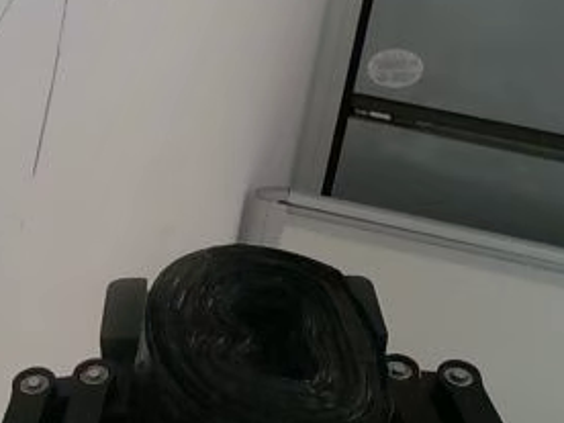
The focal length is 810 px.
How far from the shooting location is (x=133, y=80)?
1.581ft

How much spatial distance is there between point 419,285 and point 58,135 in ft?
2.053

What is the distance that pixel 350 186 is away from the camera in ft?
3.920

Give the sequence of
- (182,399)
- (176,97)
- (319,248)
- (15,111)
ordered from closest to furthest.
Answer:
(182,399)
(15,111)
(176,97)
(319,248)

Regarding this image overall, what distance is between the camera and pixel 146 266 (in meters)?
0.602

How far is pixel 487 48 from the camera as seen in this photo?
44.31 inches

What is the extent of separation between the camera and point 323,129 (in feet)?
3.735

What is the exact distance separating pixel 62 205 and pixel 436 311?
61.4 cm

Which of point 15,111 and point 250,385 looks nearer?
point 250,385

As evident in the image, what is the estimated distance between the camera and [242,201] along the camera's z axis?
2.945ft

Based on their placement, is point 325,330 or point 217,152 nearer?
point 325,330

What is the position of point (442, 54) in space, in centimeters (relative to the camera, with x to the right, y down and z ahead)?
(21.8, -21.5, 113.3)

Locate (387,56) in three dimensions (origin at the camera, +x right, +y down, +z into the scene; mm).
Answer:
(144, -215, 1140)

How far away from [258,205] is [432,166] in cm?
35.5

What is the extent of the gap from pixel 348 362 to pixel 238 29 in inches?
22.20

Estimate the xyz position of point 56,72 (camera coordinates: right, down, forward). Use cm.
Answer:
(-10.8, -6.6, 38.0)

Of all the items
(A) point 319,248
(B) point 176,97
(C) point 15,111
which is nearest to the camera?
(C) point 15,111

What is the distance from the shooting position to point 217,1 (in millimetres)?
607

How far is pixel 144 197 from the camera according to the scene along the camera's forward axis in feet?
1.825

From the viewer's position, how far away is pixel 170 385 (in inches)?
5.42

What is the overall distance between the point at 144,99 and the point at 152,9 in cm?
5.8

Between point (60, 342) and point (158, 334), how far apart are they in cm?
34.7

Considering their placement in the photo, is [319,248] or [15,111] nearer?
[15,111]
